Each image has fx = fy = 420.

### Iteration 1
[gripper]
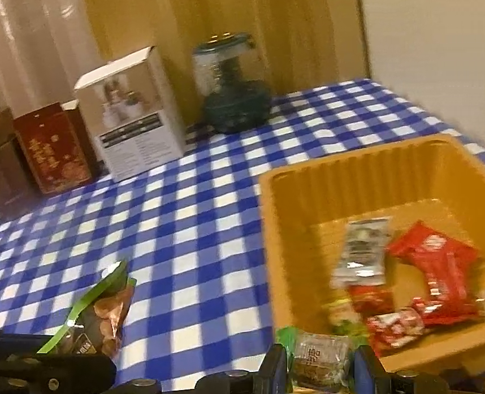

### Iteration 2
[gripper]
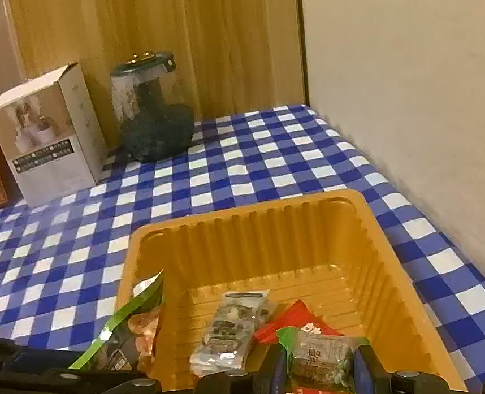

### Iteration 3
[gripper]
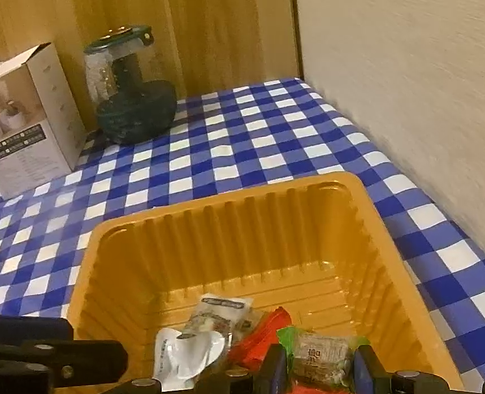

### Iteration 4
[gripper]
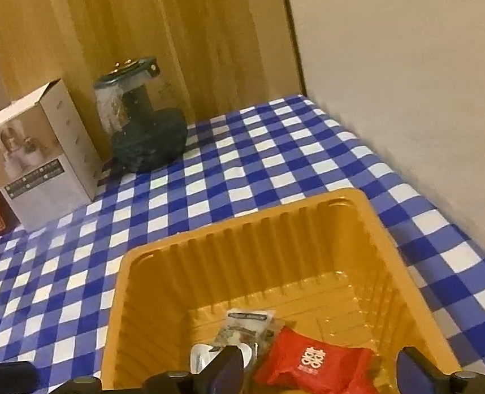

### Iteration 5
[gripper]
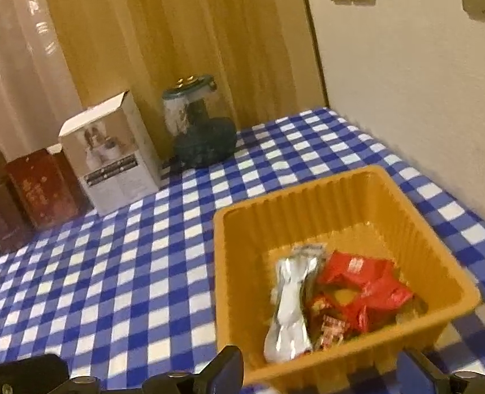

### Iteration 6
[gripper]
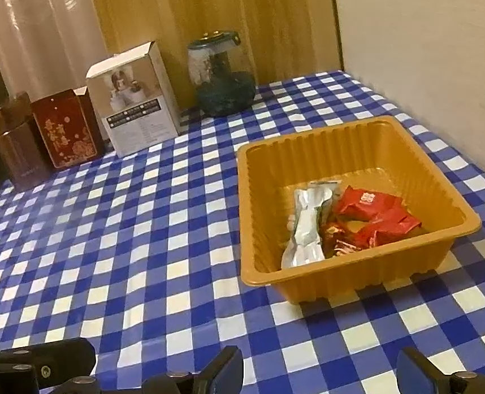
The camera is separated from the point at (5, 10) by 57 inches.
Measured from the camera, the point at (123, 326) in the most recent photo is 17 inches away.
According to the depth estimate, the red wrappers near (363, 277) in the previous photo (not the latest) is 16 inches from the camera.
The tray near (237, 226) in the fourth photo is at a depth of 14 inches.
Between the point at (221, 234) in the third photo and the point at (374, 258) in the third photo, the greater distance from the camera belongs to the point at (221, 234) in the third photo.
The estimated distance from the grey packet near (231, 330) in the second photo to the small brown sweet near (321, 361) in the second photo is 7 inches.
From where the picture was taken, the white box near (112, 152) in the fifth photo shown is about 29 inches away.
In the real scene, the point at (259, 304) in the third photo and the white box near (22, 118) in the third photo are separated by 17 inches, point to point.
